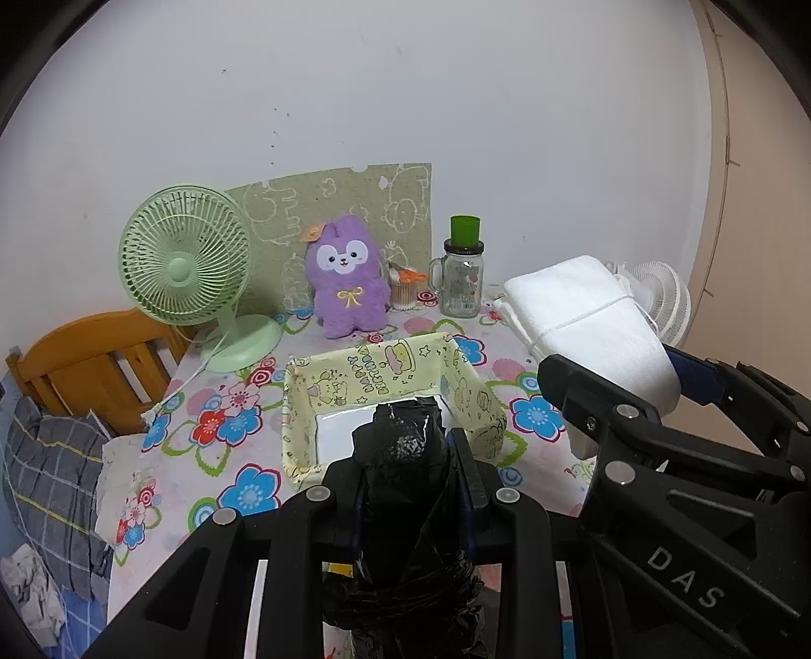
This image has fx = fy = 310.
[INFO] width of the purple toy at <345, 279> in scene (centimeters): 13
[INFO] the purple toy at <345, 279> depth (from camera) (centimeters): 51
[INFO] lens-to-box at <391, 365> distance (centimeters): 37
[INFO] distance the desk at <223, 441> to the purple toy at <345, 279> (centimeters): 32
